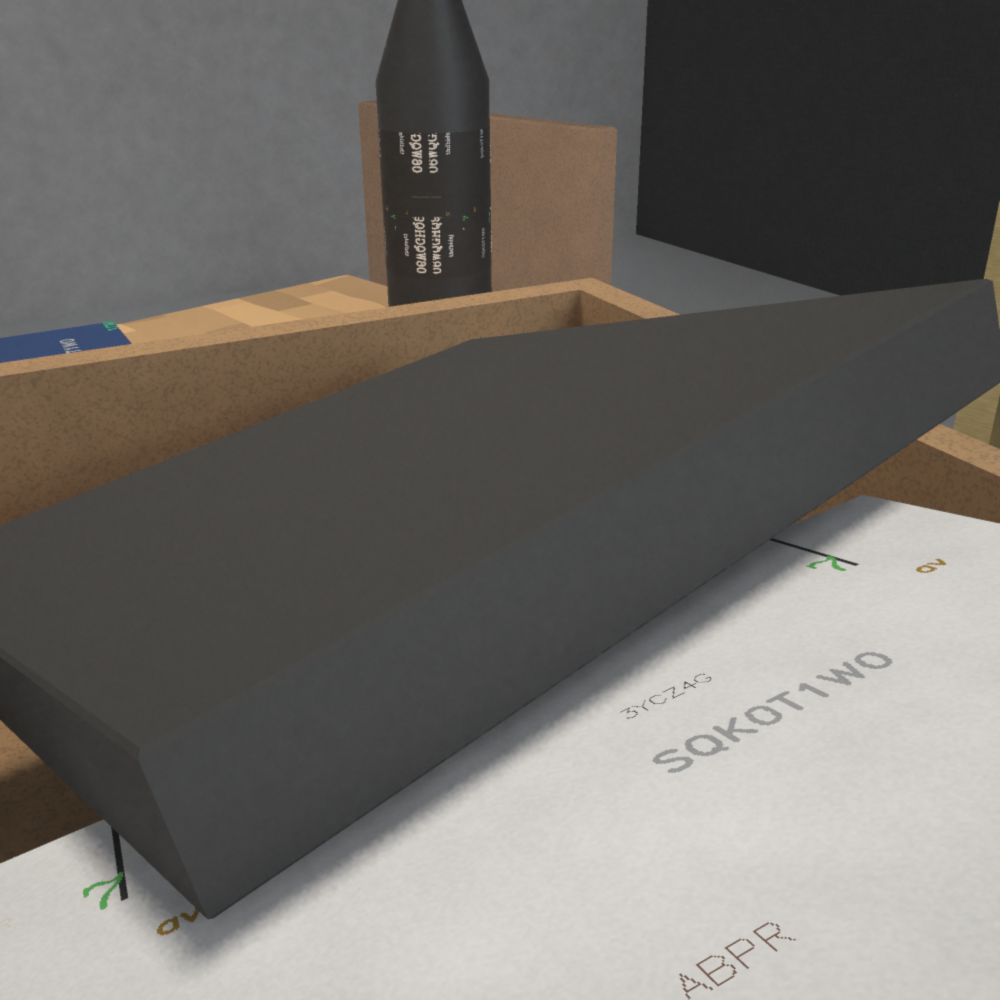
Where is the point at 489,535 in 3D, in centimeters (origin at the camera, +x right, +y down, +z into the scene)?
(-0.1, 0.5, 14.2)

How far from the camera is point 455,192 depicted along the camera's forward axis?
0.54 m

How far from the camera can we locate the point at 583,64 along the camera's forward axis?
4210mm

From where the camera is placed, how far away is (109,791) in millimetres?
128

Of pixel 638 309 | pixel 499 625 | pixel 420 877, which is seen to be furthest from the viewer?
pixel 638 309

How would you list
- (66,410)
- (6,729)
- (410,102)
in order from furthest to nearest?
(410,102) → (66,410) → (6,729)

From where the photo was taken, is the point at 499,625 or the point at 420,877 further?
the point at 499,625

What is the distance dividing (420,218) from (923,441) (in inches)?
13.56

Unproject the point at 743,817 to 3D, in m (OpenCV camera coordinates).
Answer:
(0.025, 0.033, 0.107)

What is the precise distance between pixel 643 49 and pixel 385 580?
4.64 meters

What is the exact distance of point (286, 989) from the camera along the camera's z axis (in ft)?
0.33

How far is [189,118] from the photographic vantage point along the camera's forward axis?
3.53 meters

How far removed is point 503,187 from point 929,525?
5.277 ft

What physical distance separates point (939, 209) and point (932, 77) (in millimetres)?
400

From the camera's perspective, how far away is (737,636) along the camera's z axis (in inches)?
5.76

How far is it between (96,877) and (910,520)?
133 millimetres

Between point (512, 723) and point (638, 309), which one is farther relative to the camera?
point (638, 309)

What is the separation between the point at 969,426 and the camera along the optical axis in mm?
1605

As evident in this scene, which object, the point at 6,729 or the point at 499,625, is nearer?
the point at 499,625

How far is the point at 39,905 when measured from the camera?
125 millimetres

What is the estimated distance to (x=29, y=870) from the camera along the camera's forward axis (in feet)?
0.44

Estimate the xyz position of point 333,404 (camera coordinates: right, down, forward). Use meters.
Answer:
(-0.048, -0.027, 0.295)
